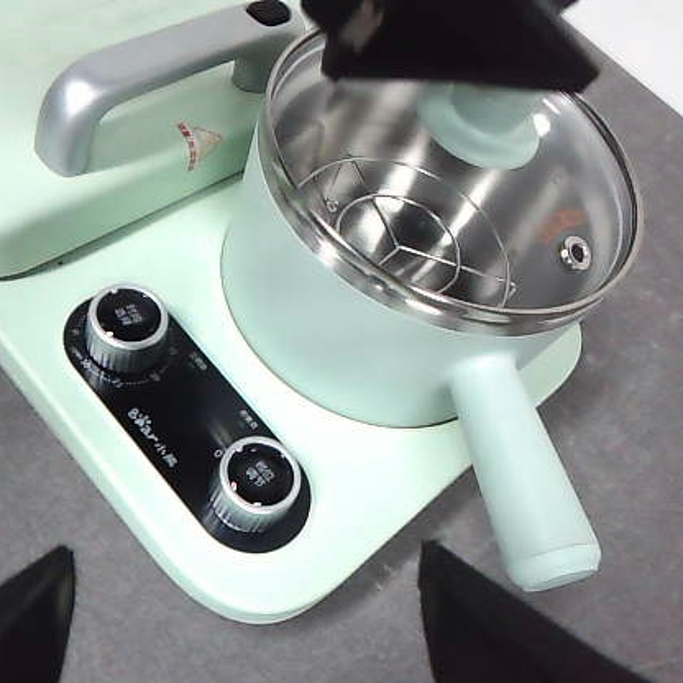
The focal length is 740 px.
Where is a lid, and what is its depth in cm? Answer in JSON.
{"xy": [472, 206], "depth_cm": 34.2}
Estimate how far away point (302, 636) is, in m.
0.335
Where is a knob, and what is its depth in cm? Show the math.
Location: (125, 312)
Edges: (127, 284), (127, 371)
Apparent size = 371 − 284 = 87 px
Real size ≈ 3.7 cm
Depth = focal length × real size / apparent size = 740 × 3.7 / 87 = 31.5 cm
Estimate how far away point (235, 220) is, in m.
0.329
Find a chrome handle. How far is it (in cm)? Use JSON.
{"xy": [250, 33], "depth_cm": 32.9}
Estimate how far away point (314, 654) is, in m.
0.332
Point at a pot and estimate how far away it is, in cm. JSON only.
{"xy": [424, 230], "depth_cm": 35.0}
